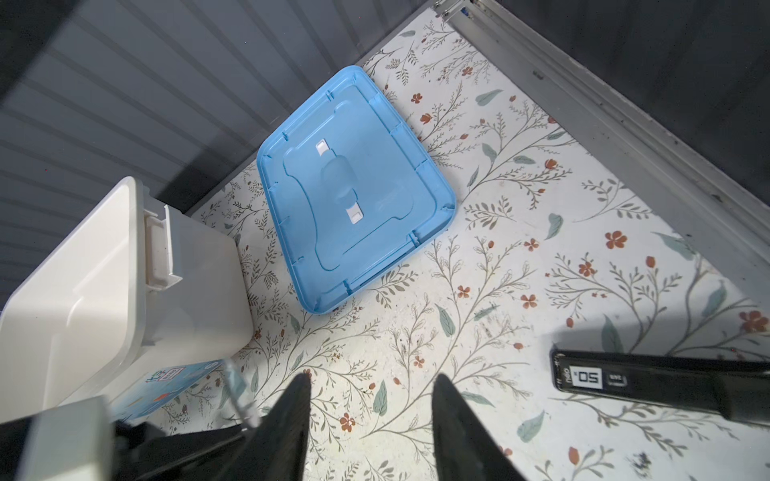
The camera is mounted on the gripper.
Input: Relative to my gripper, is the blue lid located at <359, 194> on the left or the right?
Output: left
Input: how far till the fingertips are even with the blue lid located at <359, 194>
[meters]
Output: 0.312 meters
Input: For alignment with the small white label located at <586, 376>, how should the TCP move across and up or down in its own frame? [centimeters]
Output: right: 16.7 centimeters, down: 9.6 centimeters
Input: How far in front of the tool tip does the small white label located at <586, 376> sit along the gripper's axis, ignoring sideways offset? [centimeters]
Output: 7.5 centimeters
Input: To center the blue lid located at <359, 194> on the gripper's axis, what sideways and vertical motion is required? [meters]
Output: left: 0.012 meters, down: 0.040 meters
